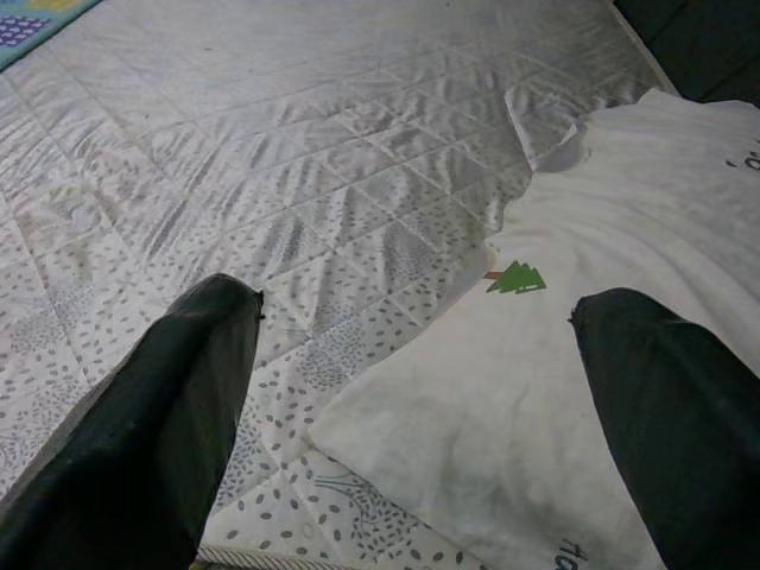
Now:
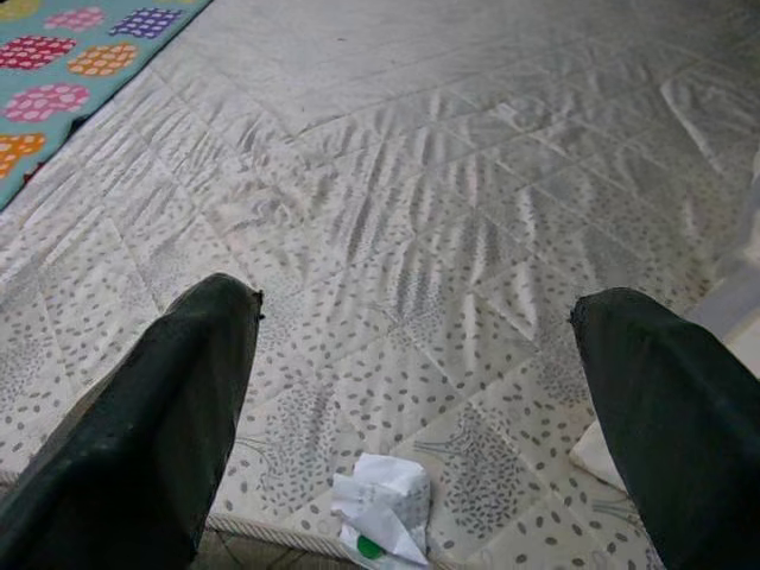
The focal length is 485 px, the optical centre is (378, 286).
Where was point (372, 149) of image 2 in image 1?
[204, 153]
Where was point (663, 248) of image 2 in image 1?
[457, 241]
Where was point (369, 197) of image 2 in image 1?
[187, 199]
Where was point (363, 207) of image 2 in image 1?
[178, 208]
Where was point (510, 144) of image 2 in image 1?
[342, 147]
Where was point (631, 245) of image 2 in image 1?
[428, 238]
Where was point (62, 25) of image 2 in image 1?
out of view
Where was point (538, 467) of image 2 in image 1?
[274, 448]
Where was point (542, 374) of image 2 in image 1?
[304, 361]
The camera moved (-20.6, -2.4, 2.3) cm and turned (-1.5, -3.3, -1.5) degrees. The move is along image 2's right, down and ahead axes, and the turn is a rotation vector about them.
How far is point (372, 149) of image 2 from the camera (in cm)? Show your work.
Same point in image 1: (204, 153)
Lens distortion: small
With the camera's turn undone = (204, 153) rotated by (1.5, 3.3, 1.5) degrees = (237, 138)
Shift in x = 237 − 372 = -135 px
Pixels from centre = 237 − 378 = -141 px
Depth = (focal length × move right − pixels from centre × move ahead) / shift = (485 × (-20.6) − (-141) × 2.3) / (-135) = (-9991 − (-324.3)) / (-135) = -9666.7 / (-135) = 71.6 cm
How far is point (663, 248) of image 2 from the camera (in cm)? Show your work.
Same point in image 1: (457, 241)
Lens distortion: small
With the camera's turn undone = (457, 241) rotated by (1.5, 3.3, 1.5) degrees = (488, 230)
Shift in x = 488 − 663 = -175 px
Pixels from centre = 488 − 378 = 110 px
Depth = (focal length × move right − pixels from centre × move ahead) / shift = (485 × (-20.6) − 110 × 2.3) / (-175) = (-9991 − 253) / (-175) = -10244 / (-175) = 58.5 cm
